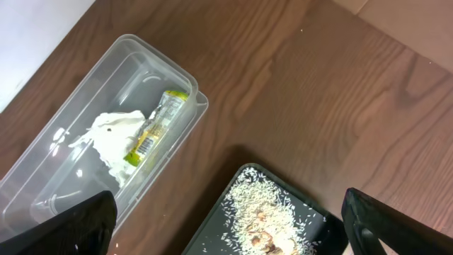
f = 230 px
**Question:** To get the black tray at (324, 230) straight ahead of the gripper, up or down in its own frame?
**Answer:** The gripper should go down.

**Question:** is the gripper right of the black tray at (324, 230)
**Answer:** nope

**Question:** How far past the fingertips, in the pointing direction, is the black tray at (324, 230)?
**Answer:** Close to 19.0 centimetres.

